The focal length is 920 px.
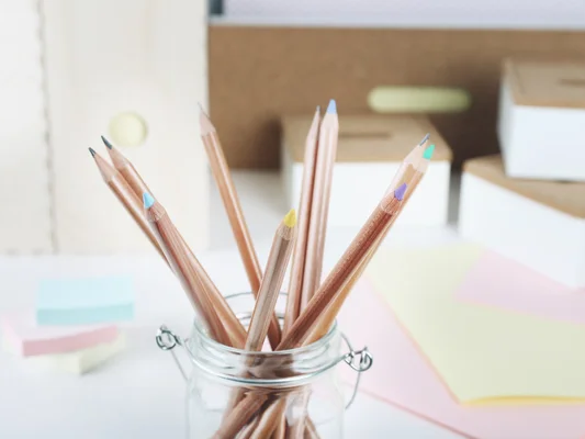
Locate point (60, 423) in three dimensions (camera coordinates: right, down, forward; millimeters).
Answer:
(-123, 108, 487)

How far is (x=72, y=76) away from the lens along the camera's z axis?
0.67 meters

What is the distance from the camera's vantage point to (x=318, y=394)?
42cm

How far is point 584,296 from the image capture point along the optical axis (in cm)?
66

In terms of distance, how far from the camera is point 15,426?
48 cm

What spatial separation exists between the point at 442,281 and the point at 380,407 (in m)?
0.19

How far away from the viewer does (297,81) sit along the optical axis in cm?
90

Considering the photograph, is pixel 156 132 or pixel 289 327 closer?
pixel 289 327

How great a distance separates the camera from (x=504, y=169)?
0.75m

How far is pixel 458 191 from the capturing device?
2.86 ft

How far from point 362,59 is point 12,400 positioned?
519mm

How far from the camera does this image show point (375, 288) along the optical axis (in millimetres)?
665

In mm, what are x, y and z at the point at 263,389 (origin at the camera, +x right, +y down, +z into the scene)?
(-12, 73, 392)

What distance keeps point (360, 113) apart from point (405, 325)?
0.35m

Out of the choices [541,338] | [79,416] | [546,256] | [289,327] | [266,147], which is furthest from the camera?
[266,147]

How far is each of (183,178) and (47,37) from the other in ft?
0.47

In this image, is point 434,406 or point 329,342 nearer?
point 329,342

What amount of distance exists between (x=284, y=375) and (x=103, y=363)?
195mm

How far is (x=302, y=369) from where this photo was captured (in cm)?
39

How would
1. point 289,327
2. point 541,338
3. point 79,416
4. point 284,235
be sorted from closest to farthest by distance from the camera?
point 284,235 < point 289,327 < point 79,416 < point 541,338

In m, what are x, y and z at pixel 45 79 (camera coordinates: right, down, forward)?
(-0.18, -0.10, 0.67)

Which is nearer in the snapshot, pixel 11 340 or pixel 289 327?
pixel 289 327

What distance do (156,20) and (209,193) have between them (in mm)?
172
